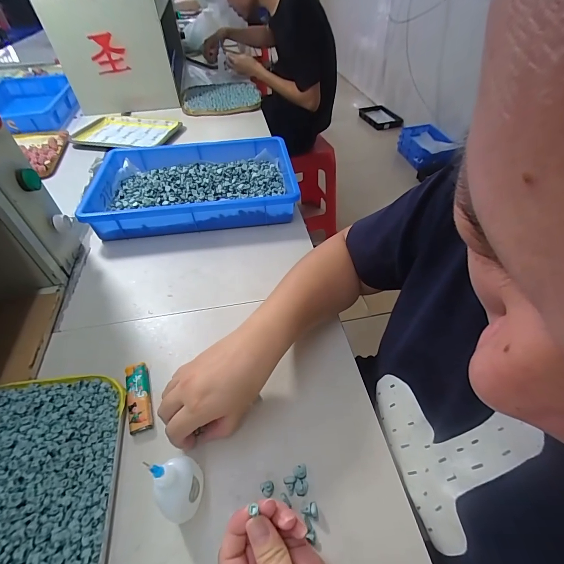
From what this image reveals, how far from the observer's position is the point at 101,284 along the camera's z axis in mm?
471

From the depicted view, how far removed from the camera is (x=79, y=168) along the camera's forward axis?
75.0 centimetres

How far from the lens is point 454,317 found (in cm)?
26.3

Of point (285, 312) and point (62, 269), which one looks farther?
point (62, 269)

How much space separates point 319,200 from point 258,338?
1.77 meters

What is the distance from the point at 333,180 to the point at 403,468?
151.8cm

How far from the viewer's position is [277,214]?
53.9cm

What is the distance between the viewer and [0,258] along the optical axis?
0.40 m

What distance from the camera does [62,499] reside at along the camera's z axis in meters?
0.27

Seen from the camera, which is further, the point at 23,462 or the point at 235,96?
the point at 235,96

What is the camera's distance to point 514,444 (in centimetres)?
22.4

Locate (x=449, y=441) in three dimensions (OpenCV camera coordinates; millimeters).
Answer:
(140, 134, 256)

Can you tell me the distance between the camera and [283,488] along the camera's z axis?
0.930ft

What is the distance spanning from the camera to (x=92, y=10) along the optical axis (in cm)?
78.2

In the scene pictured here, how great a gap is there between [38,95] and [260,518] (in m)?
1.47

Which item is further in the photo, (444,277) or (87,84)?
(87,84)

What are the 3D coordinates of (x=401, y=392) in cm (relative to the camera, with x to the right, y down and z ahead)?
(11.7, 10.9, 29.9)

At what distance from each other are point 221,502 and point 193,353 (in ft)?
0.55

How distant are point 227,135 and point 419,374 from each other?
3.244ft

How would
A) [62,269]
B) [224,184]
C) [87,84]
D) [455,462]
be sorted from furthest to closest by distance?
[87,84] → [224,184] → [62,269] → [455,462]

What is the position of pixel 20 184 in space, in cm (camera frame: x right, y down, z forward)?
(-34.0, -12.7, 39.8)

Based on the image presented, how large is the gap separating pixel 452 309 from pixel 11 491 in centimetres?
40.9

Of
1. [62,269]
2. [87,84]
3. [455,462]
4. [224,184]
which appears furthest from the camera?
[87,84]
